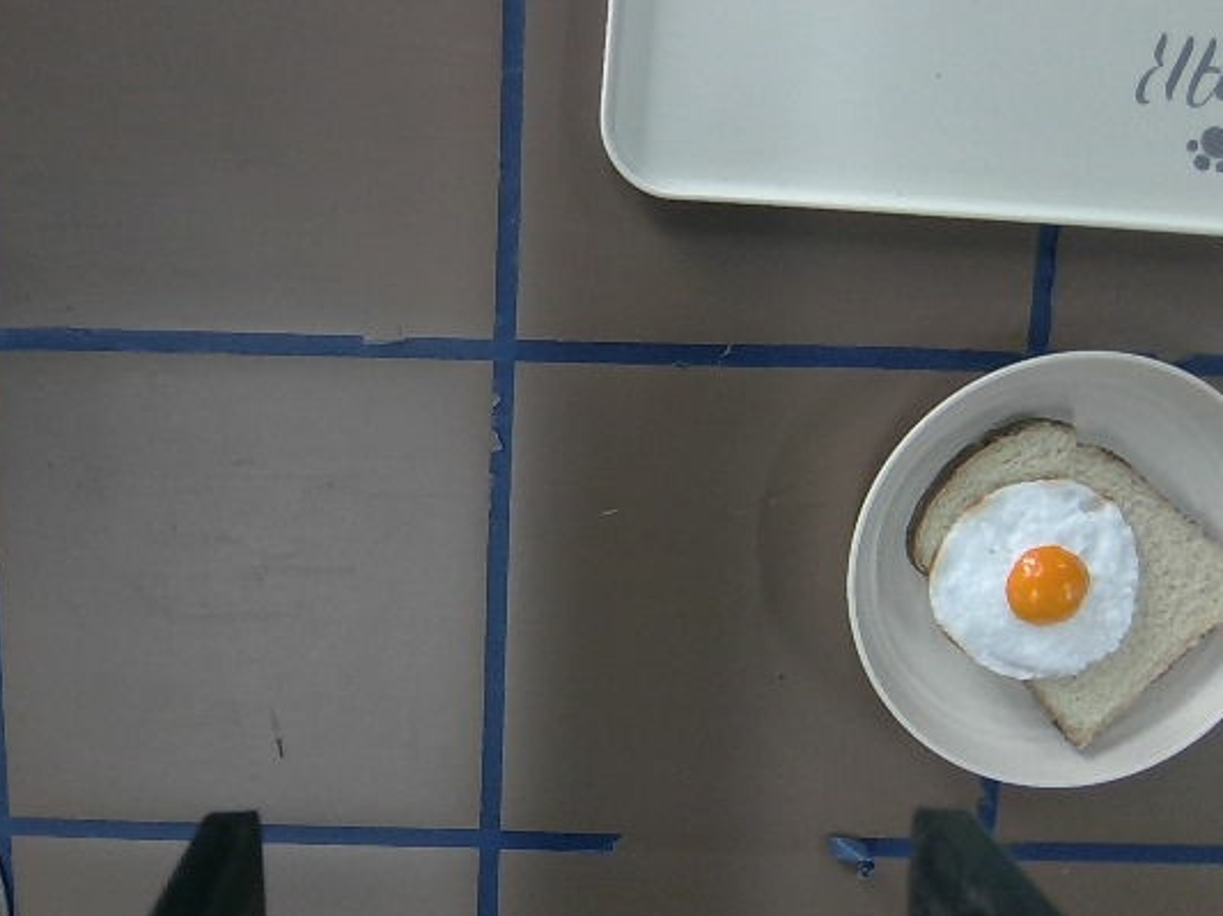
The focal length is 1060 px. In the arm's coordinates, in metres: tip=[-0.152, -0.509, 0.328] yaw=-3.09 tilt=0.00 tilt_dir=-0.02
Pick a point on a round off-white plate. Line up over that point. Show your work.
Round off-white plate: pixel (1139, 407)
Where the gripper would land: (528, 499)
Error right in the picture ≈ 0.271 m
Error up in the picture ≈ 0.037 m
Picture right, in the arm's axes = (cos(yaw), sin(yaw)) = (cos(-3.09), sin(-3.09)) = (-0.999, -0.052)
Picture up, in the arm's axes = (-sin(yaw), cos(yaw)) = (0.052, -0.999)
Move = error right × picture right + error up × picture up = 0.271 × (-0.999, -0.052) + 0.037 × (0.052, -0.999) = (-0.269, -0.051) m
Goal = tip + move = (-0.152, -0.509) + (-0.269, -0.051) = (-0.421, -0.560) m
Length of the move = √((-0.269)² + (-0.051)²) = 0.274 m
Lined up before the move (within 0.02 m)? 0.274 ≥ 0.02, so no
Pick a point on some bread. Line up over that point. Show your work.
Bread: pixel (1180, 600)
Where the gripper would land: (528, 499)
Error right in the picture ≈ 0.291 m
Error up in the picture ≈ -0.049 m
Picture right, in the arm's axes = (cos(yaw), sin(yaw)) = (cos(-3.09), sin(-3.09)) = (-0.999, -0.052)
Picture up, in the arm's axes = (-sin(yaw), cos(yaw)) = (0.052, -0.999)
Move = error right × picture right + error up × picture up = 0.291 × (-0.999, -0.052) + (-0.049) × (0.052, -0.999) = (-0.293, 0.034) m
Goal = tip + move = (-0.152, -0.509) + (-0.293, 0.034) = (-0.445, -0.475) m
Length of the move = √((-0.293)² + 0.034²) = 0.295 m
Lined up before the move (within 0.02 m)? 0.295 ≥ 0.02, so no
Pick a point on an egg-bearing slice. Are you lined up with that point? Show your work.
Egg-bearing slice: pixel (1035, 568)
Where the gripper would land: (528, 499)
Error right in the picture ≈ 0.220 m
Error up in the picture ≈ -0.030 m
Picture right, in the arm's axes = (cos(yaw), sin(yaw)) = (cos(-3.09), sin(-3.09)) = (-0.999, -0.052)
Picture up, in the arm's axes = (-sin(yaw), cos(yaw)) = (0.052, -0.999)
Move = error right × picture right + error up × picture up = 0.220 × (-0.999, -0.052) + (-0.030) × (0.052, -0.999) = (-0.221, 0.019) m
Goal = tip + move = (-0.152, -0.509) + (-0.221, 0.019) = (-0.373, -0.490) m
Length of the move = √((-0.221)² + 0.019²) = 0.222 m
Lined up (within 0.02 m)? 0.222 ≥ 0.02, so no
